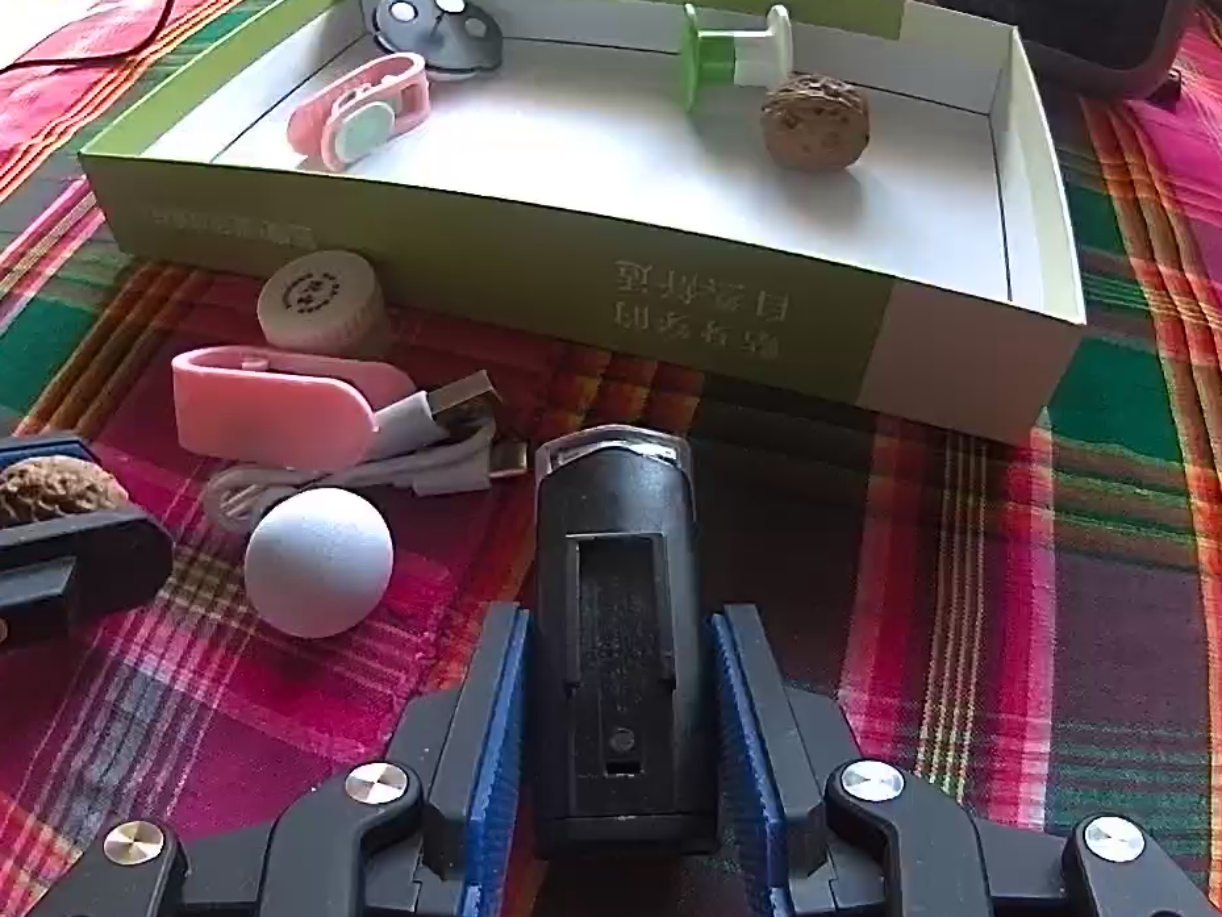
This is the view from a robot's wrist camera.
- x, y, z in centimetres of the white ball relative to the camera (x right, y up, z forward)?
= (-4.5, -1.8, 12.0)
- The camera defines the axes x right, y up, z forward. What's the position of the black cylinder relative to it in centimetres?
= (0.1, -2.9, 10.8)
